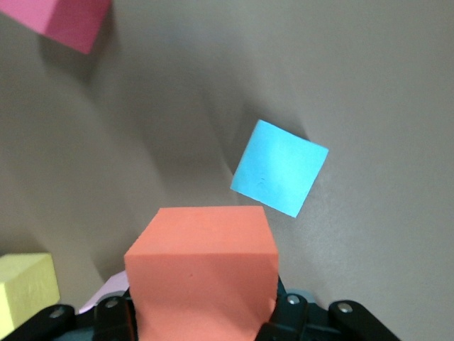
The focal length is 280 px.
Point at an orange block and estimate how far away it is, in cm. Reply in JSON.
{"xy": [203, 273], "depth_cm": 10.7}
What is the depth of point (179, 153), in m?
0.280
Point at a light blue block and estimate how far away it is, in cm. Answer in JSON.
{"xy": [280, 167], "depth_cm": 21.6}
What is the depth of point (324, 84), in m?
0.257
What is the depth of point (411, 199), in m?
0.267
